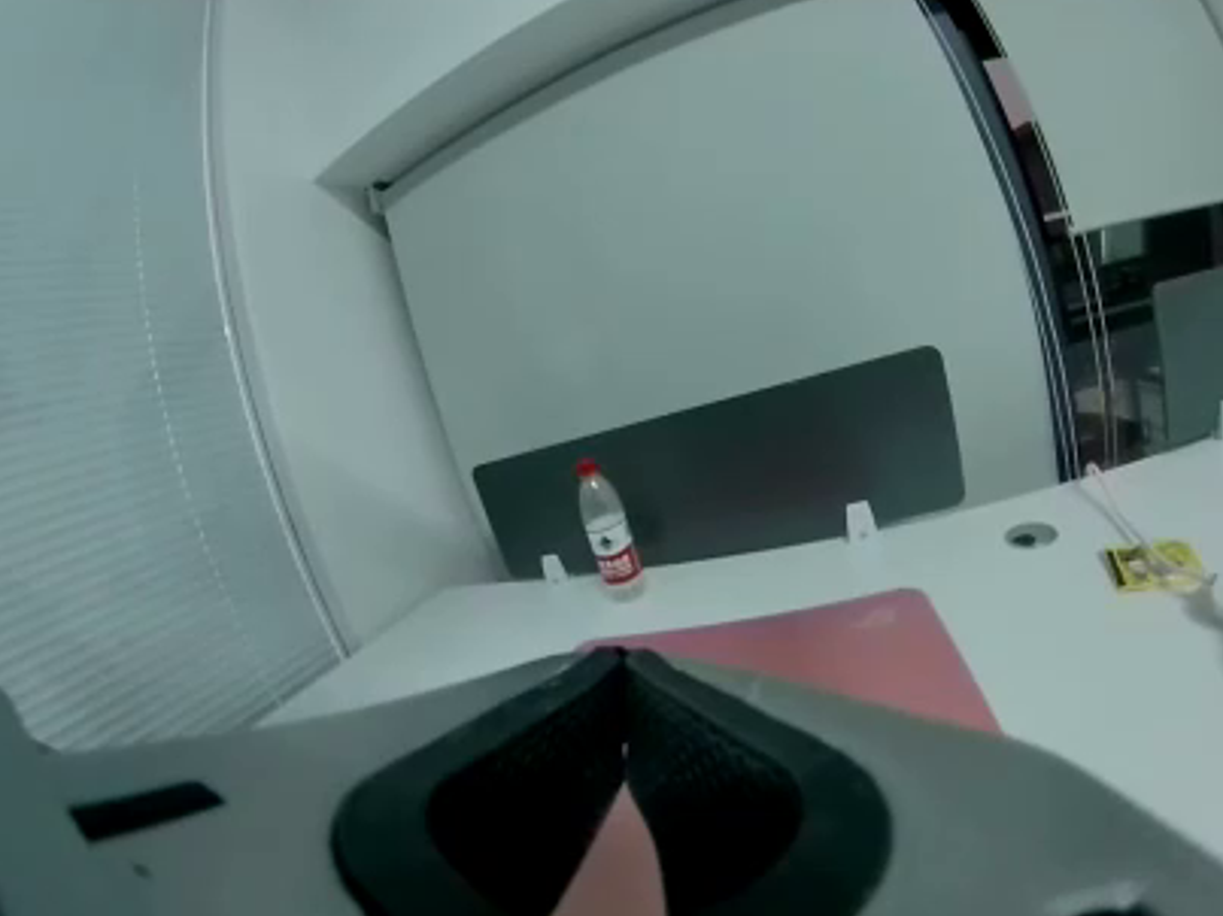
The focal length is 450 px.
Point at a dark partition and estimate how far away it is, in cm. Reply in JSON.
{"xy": [741, 459], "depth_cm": 68.2}
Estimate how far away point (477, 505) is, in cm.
113.8
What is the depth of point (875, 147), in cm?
68.5
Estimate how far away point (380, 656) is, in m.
0.719
